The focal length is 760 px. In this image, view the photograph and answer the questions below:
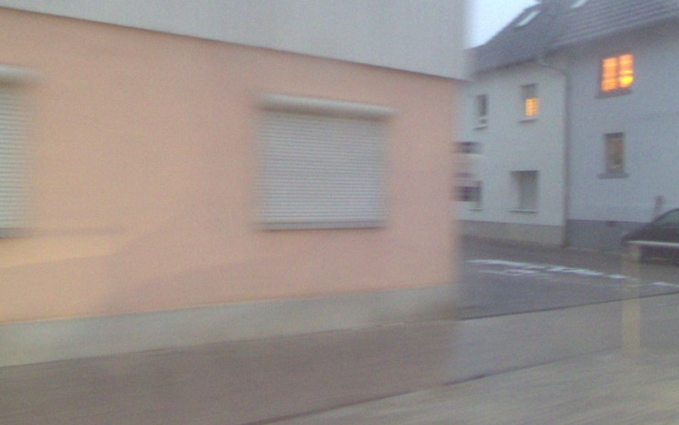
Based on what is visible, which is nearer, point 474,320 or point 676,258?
point 474,320

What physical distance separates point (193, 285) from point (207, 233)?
0.49 meters

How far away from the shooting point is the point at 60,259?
6474 mm

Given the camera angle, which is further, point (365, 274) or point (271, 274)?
point (365, 274)

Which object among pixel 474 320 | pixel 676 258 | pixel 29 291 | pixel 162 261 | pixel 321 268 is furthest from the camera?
pixel 676 258

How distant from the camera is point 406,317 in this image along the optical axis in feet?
28.6

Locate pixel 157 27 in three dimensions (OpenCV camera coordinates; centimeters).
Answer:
(-163, -159, 688)

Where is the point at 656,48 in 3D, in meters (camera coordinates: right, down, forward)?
(9.13, -4.51, 21.51)

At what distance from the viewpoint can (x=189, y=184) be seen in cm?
718

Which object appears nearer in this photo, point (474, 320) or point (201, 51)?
point (201, 51)

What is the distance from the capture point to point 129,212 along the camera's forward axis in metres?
6.85

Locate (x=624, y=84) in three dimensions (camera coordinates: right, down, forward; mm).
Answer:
(8674, -3716, 22761)

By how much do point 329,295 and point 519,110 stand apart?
814 inches

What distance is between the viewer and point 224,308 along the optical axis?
736 cm

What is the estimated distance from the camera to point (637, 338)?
8189mm

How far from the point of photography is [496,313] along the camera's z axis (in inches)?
376

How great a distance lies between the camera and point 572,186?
976 inches

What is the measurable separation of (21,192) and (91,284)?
95cm

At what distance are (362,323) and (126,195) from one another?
2.95m

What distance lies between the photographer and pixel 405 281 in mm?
8832

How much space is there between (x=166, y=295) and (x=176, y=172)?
109cm

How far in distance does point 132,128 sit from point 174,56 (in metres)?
0.76

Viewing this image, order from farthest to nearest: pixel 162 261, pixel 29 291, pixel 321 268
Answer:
1. pixel 321 268
2. pixel 162 261
3. pixel 29 291
